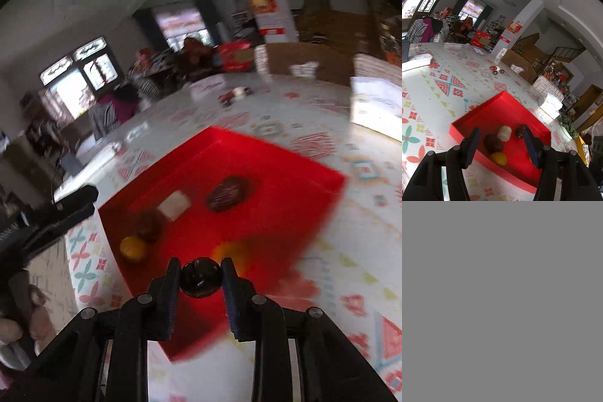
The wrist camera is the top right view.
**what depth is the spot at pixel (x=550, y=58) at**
122.0 inches

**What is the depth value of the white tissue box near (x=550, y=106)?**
19.2 inches

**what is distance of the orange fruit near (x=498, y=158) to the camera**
5.4 inches

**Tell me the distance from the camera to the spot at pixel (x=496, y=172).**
5.2 inches

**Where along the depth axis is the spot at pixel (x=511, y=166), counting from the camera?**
6.5 inches

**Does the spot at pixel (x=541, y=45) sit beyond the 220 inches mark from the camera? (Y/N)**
N

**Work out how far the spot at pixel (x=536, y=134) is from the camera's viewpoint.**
11.8 inches

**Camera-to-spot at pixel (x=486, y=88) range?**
13.4 inches

